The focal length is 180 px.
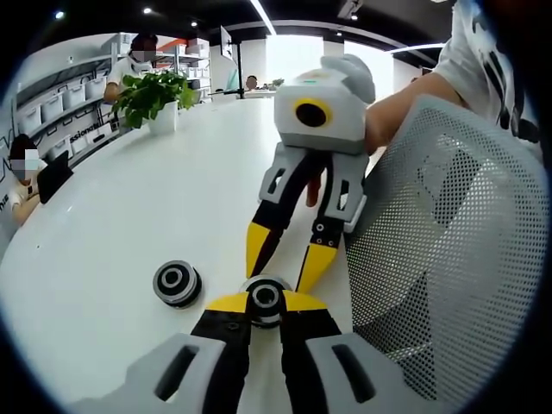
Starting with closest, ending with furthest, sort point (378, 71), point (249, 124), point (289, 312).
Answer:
point (289, 312)
point (249, 124)
point (378, 71)

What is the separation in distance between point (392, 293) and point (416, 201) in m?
0.089

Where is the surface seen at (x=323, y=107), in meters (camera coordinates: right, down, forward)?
(0.034, -0.071, 0.108)

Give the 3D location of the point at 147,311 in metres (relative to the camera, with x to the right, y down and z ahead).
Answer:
(-0.114, 0.092, 0.117)

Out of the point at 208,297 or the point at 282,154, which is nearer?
the point at 208,297

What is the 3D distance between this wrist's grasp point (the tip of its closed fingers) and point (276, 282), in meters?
0.017

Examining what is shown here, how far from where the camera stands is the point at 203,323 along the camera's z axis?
7.3 centimetres

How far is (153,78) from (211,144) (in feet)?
1.502

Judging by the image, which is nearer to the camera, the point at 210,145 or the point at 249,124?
the point at 210,145

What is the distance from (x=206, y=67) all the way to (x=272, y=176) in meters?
4.825

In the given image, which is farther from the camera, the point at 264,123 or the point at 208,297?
the point at 264,123

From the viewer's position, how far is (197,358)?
45 millimetres

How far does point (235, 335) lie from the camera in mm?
66

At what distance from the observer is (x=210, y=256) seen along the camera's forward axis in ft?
0.563

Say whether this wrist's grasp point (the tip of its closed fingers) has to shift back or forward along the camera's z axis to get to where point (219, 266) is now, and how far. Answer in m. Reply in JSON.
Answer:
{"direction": "forward", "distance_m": 0.047}

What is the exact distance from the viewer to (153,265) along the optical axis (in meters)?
0.158

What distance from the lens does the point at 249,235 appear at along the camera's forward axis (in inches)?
5.99

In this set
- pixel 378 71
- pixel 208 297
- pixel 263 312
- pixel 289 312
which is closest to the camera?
pixel 289 312

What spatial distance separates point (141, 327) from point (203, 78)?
4.716 meters

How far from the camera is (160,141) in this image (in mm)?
525

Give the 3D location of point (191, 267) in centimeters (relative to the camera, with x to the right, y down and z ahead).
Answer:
(-7.1, 4.9, 14.1)

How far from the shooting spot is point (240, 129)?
0.531 meters

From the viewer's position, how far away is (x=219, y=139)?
1.515 ft

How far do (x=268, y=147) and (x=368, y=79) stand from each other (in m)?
0.311

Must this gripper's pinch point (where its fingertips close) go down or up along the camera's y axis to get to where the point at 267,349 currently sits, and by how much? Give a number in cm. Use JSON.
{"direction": "down", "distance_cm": 4.3}

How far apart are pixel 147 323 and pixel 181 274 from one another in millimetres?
62

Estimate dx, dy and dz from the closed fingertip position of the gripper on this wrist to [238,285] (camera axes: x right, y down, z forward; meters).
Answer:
(-0.034, 0.007, 0.033)
